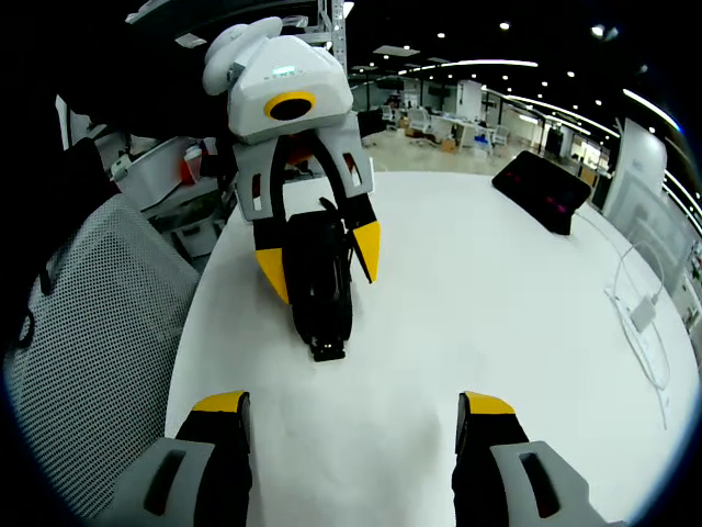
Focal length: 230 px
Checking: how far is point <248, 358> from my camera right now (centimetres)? About 17.6 cm.
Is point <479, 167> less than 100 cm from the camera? No.
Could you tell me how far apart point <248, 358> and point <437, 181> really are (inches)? About 19.1 in.
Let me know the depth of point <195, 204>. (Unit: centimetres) About 128.2 cm.
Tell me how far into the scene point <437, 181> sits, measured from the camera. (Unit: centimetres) About 46.0 cm.
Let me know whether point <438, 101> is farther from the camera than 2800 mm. Yes.
